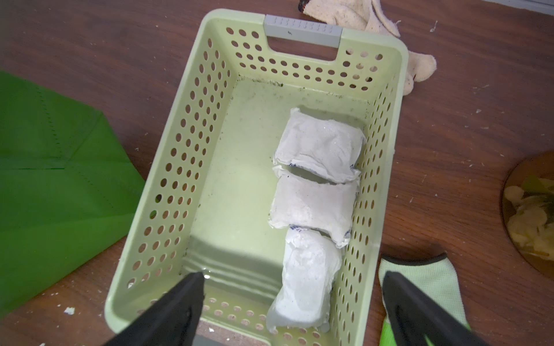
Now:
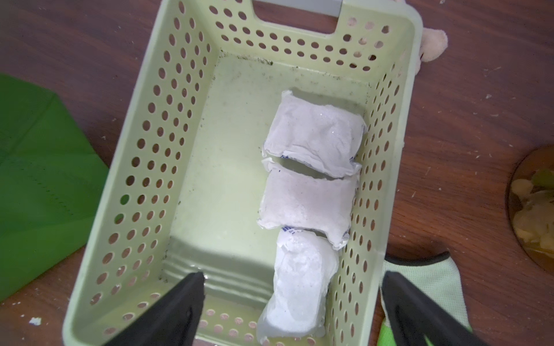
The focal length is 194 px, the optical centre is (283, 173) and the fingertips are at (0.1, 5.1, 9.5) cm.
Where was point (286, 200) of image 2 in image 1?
[293, 202]
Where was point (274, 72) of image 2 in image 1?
[284, 92]
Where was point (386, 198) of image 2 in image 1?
[380, 197]
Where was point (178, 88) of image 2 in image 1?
[204, 107]
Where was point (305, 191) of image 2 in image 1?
[311, 194]
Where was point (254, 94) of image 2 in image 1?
[266, 111]
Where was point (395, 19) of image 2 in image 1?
[385, 49]
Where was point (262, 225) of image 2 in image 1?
[272, 225]
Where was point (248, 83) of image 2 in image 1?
[261, 102]
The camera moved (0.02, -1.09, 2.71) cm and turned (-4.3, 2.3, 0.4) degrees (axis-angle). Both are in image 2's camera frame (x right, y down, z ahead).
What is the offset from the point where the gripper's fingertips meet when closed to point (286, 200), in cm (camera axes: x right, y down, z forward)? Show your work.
In image 1: (293, 202)
Lens distortion: small
With the camera's turn undone = (293, 202) rotated by (4.3, -2.3, -0.4) degrees = (285, 187)
Disparity in y = 187 - 200 = -13 px
Pixels from centre = 187 - 173 = 14 px
Depth = (focal length * move down - pixels from centre * move ahead) / disparity = (194 * (-1.09) - 14 * 2.71) / (-13) = (-211.46 - 37.94) / (-13) = -249.4 / (-13) = 19.2 cm
Right of the camera = (x - centre x) * depth / focal length = (286 - 283) * 19.2 / 194 = 0.3 cm
Down from the camera = (y - centre y) * depth / focal length = (200 - 173) * 19.2 / 194 = 2.7 cm
Offset = (right, down, depth) - fingertips = (0.3, 2.7, 19.2) - (0.1, 5.1, 9.5) = (0.2, -2.4, 9.7) cm
Between the fingers? no
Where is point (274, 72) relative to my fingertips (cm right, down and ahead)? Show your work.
In image 1: (284, 92)
Lens distortion: small
With the camera's turn undone = (284, 92) rotated by (4.3, -2.3, -0.4) degrees = (275, 74)
Disparity in y = 74 - 72 = 2 px, too small to triangulate
Depth ≈ 23.6 cm
Right of the camera ≈ -1.1 cm
Down from the camera ≈ -11.5 cm
Offset = (right, down, depth) - fingertips = (-1.1, -11.5, 23.6) - (0.1, 5.1, 9.5) = (-1.2, -16.6, 14.1) cm
Between the fingers? no
